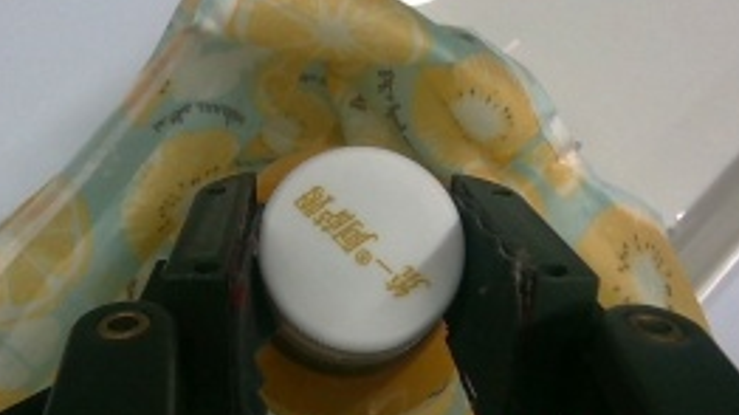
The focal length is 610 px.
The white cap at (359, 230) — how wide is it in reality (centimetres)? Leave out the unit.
3.2

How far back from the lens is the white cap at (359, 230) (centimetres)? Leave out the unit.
9.6

